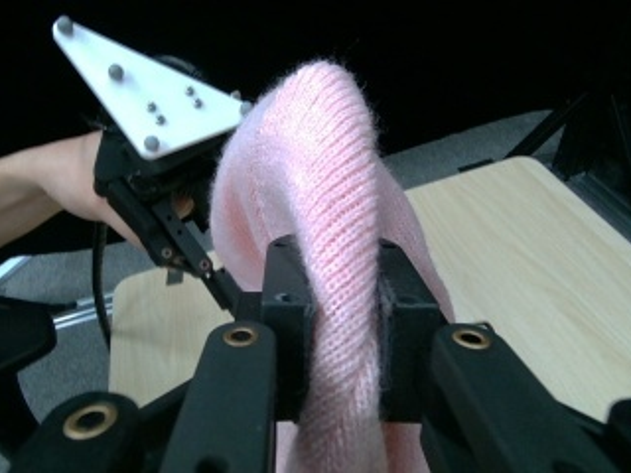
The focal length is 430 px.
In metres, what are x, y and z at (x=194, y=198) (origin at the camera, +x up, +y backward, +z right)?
(0.024, -0.261, -0.075)

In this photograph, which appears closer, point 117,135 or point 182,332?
point 117,135

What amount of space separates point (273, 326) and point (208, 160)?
0.19 m

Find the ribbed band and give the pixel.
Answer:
(314, 138)

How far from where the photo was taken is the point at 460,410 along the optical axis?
0.06m

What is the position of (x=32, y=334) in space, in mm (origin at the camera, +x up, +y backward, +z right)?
(-111, -462, -320)

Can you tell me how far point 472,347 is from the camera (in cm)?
7.2

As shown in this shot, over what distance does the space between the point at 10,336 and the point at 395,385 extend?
1.729 ft

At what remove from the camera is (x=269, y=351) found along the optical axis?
0.224 ft

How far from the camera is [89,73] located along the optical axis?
0.577 feet

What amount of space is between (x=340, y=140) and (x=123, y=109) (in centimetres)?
13.3

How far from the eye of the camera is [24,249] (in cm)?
131.7

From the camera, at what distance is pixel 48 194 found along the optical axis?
0.28 metres

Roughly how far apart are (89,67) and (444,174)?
1.46m

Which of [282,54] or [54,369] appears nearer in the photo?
[282,54]

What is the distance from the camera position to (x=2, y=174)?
0.29 metres

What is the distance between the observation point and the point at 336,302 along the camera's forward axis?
0.275ft

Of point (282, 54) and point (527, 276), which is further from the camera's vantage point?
point (282, 54)
